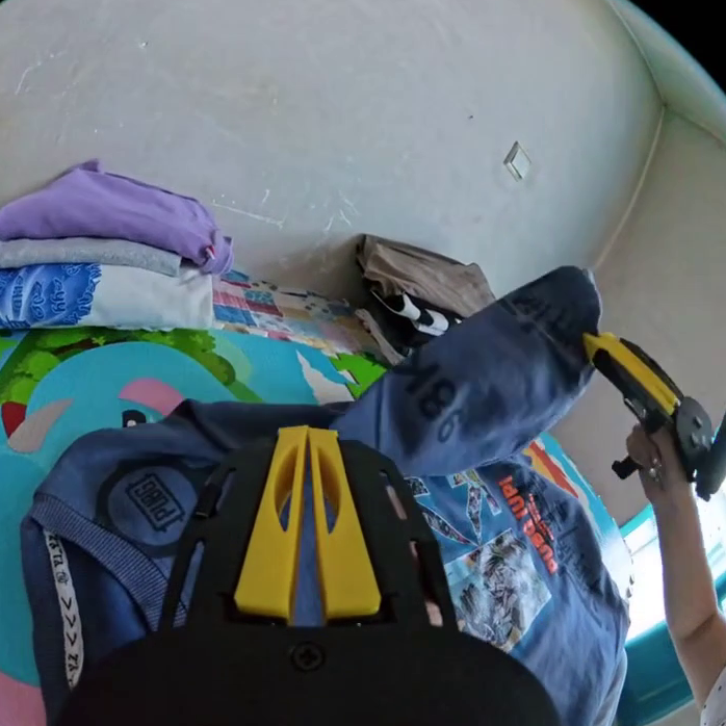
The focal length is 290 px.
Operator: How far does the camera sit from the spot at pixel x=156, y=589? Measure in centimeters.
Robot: roughly 11.5 cm
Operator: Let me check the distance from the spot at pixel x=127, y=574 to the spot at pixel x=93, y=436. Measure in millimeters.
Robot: roughly 126 mm
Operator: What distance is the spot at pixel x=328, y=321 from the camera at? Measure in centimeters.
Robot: roughly 73.4 cm
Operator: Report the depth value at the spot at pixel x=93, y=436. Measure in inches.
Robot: roughly 6.7 in
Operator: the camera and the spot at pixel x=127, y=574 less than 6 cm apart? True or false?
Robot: false
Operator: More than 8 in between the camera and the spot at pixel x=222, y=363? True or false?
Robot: true
